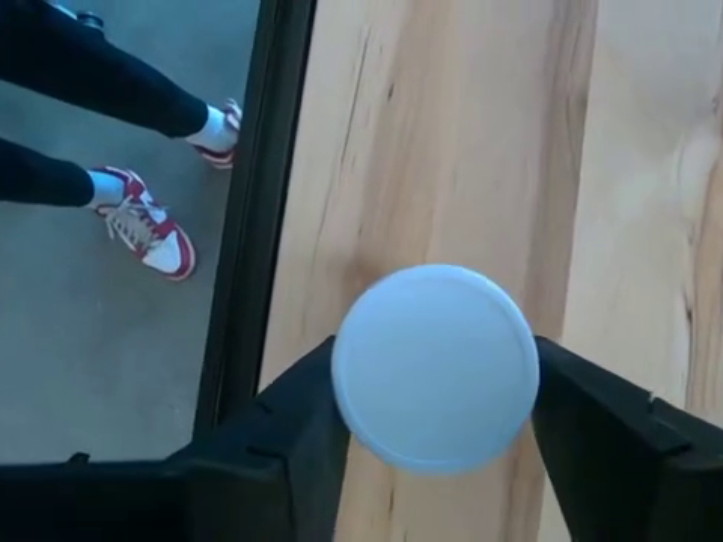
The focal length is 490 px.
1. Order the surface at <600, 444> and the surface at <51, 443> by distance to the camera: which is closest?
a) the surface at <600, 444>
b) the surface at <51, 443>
a
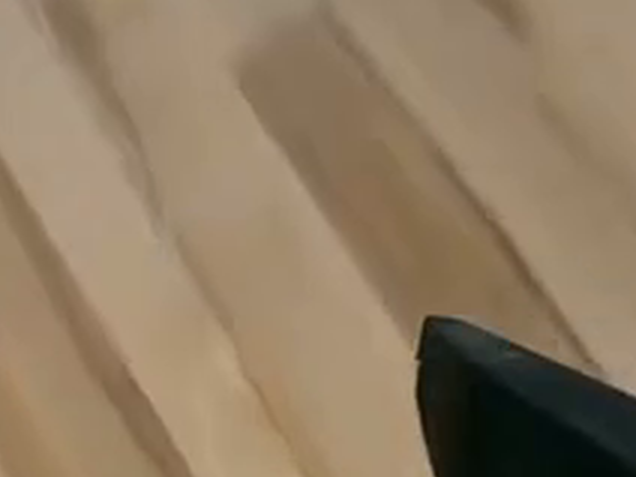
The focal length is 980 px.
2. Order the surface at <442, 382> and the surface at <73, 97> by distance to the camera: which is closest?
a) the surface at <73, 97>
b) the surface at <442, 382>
b
